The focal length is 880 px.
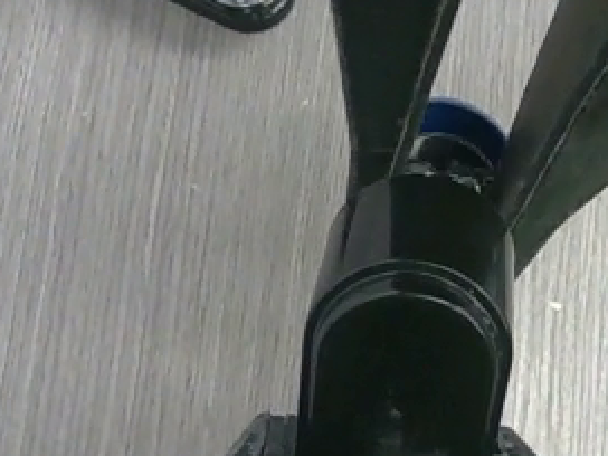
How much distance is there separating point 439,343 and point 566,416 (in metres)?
0.228

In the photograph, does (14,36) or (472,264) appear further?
(14,36)

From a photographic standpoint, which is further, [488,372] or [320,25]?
[320,25]

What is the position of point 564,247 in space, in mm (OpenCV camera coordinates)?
(100, 7, 329)

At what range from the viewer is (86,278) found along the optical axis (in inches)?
12.91

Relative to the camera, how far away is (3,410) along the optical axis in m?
0.316

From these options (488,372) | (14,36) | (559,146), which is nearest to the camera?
(488,372)

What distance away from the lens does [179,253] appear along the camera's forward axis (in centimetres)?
33.0

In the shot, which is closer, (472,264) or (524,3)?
(472,264)

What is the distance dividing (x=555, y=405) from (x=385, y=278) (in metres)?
0.231

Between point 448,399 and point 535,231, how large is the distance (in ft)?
0.172

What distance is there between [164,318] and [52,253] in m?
0.047

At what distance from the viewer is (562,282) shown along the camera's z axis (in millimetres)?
325

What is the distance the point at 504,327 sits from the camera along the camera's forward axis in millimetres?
107

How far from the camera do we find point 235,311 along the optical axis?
32.4cm

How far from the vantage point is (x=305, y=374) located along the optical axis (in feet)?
0.367

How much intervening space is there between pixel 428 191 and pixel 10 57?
0.886 ft

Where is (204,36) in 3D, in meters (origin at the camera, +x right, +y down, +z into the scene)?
(-0.037, -0.072, 0.353)

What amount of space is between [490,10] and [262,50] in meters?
0.092

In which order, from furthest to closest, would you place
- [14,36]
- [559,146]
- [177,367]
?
[14,36]
[177,367]
[559,146]

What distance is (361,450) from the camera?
114mm

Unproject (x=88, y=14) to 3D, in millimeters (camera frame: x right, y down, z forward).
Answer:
(-80, -80, 356)

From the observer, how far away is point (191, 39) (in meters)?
0.353
